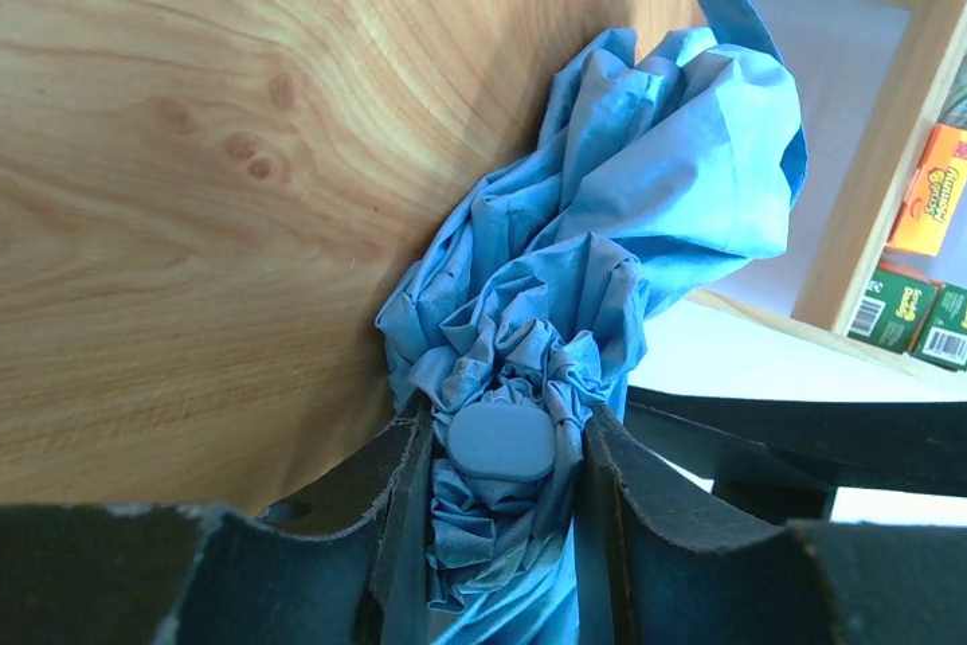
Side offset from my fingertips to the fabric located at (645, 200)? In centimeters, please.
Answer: right: 3.5 cm
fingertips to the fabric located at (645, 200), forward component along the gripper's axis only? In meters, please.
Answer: about 0.042 m
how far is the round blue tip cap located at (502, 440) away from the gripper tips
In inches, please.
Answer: about 1.5 in
